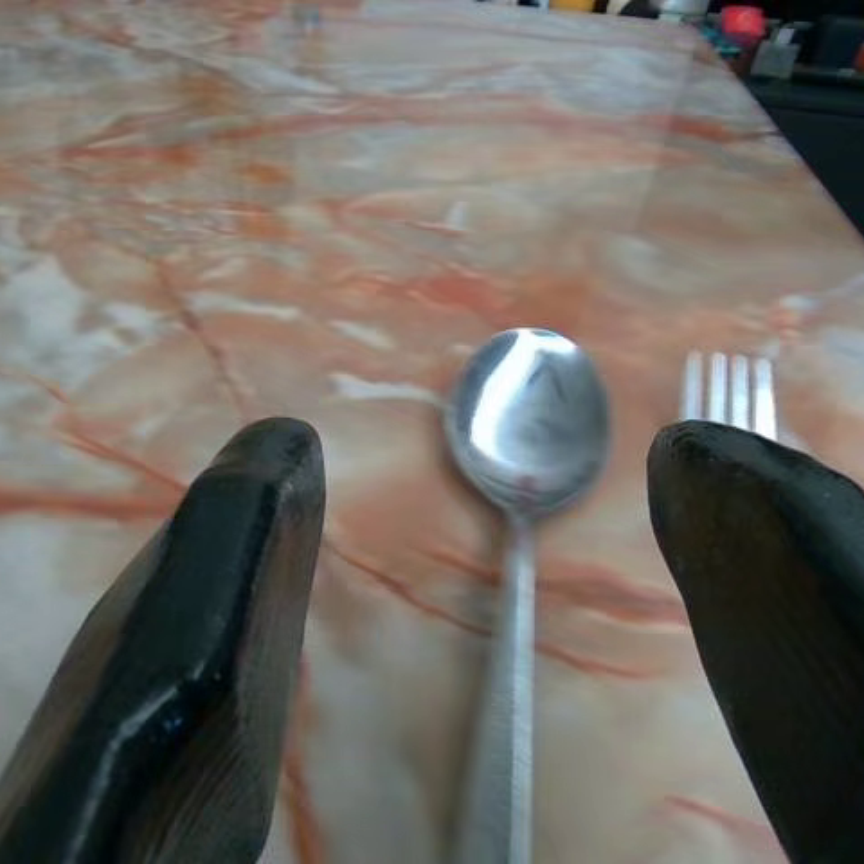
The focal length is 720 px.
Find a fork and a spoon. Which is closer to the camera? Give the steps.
Fork: at (728, 393), depth ≈ 20.1 cm
Spoon: at (526, 434), depth ≈ 16.8 cm
Depths: 16.8 < 20.1
Closer: spoon
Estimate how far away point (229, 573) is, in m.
0.062
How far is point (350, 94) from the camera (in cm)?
42.8
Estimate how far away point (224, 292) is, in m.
0.232
